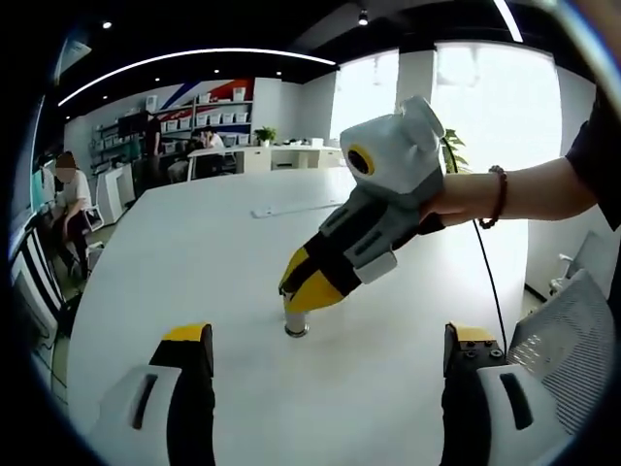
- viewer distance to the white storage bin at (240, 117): 438.7 cm.
